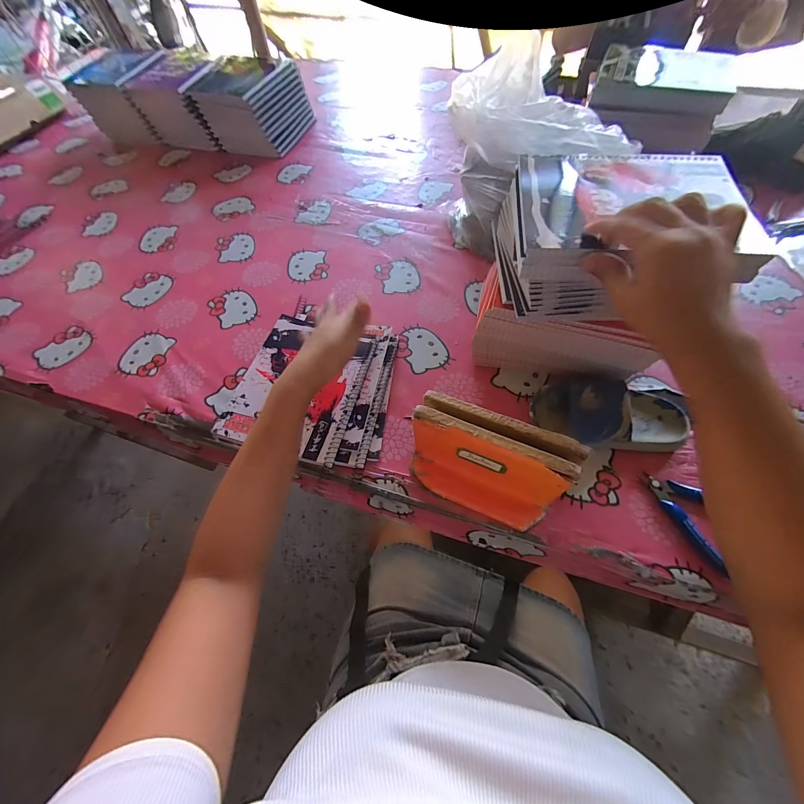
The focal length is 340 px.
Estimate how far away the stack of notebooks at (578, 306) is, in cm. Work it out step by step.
Endpoints: (495, 253), (775, 253)
True span ≈ 32.8 cm
Apparent span = 775 - 495 = 280 px
Distance from the camera = focal length × true span / apparent span = 340 × 32.8 / 280 = 39.8 cm
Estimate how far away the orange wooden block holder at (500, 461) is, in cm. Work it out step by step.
Endpoints: (412, 420), (580, 477)
True span ≈ 18.5 cm
Apparent span = √((580 - 412)² + (477 - 420)²) = 177 px
Distance from the camera = focal length × true span / apparent span = 340 × 18.5 / 177 = 35.5 cm
